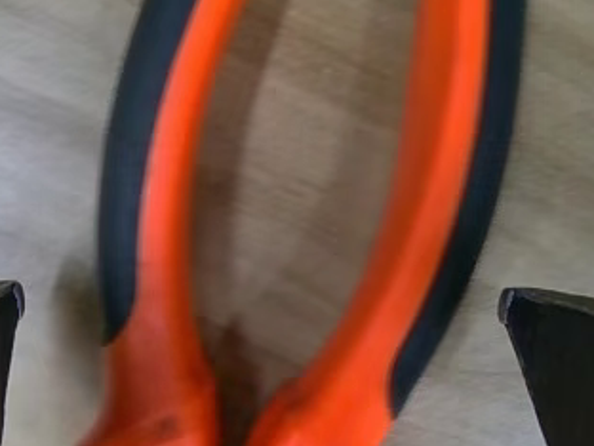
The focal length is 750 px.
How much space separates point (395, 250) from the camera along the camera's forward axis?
0.11 meters

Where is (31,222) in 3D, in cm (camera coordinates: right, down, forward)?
(-4.2, 0.0, 11.5)

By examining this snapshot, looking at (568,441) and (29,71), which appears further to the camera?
(29,71)

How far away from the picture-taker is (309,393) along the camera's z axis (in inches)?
4.12

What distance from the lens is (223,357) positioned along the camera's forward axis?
120 millimetres

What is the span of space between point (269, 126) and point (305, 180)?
1.0cm

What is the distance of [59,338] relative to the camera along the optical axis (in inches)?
4.59

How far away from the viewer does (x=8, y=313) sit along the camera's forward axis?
0.09 metres

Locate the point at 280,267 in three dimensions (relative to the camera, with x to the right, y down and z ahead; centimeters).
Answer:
(-0.3, 0.7, 12.1)

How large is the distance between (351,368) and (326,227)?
2.6 cm

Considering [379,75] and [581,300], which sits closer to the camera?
[581,300]

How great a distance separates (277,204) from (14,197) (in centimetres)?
4.2

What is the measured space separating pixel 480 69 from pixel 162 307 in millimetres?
55

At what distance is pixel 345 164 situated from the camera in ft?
0.40

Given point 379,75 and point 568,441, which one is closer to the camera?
point 568,441

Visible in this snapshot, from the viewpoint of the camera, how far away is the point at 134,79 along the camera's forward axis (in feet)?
0.33

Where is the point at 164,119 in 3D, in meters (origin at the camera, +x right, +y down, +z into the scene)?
(-0.018, -0.014, 0.100)

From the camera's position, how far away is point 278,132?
0.12m

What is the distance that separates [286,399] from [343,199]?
34 millimetres

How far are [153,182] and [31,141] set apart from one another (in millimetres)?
27

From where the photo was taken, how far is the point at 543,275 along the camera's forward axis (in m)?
0.13
